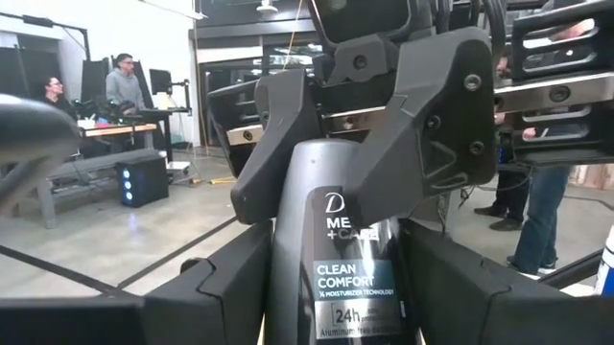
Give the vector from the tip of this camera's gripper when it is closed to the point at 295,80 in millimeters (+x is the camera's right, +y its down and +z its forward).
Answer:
(-16, -63, 35)

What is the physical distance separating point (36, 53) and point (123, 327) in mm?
5040

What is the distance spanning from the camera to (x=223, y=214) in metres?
3.434

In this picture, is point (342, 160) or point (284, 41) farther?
point (284, 41)

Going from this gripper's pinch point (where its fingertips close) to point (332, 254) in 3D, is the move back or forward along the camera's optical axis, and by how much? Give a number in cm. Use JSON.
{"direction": "back", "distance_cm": 2.5}

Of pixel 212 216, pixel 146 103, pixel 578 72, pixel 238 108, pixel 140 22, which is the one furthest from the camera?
pixel 140 22

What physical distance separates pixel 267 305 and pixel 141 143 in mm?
4250

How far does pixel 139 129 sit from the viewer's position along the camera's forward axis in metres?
3.657

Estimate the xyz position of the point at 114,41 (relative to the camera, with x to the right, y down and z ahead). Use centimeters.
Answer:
(-279.7, -192.4, 441.5)

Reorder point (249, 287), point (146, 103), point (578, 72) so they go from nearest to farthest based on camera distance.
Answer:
point (249, 287)
point (578, 72)
point (146, 103)

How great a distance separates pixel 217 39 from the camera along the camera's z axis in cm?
500.6

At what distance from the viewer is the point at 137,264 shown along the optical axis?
2.368m

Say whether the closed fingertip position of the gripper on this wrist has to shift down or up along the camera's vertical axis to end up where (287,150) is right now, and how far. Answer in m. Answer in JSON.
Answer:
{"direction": "up", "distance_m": 0.028}

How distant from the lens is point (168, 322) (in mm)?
43

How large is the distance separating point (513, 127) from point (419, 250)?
8.4 cm

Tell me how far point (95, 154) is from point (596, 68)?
4.128 metres

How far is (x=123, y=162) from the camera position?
133.85 inches

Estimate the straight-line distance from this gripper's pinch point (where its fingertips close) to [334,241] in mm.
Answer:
24

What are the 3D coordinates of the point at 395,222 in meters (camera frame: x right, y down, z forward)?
(0.028, 0.015, 0.099)

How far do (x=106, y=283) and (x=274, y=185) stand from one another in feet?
8.442

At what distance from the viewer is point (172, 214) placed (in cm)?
341.7

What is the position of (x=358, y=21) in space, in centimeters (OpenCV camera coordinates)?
(2.5, -7.8, 15.6)

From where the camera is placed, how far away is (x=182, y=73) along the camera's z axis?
5.156 m

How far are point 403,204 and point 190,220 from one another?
134.81 inches

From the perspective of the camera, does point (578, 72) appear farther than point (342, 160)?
Yes

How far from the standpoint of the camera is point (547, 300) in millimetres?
51
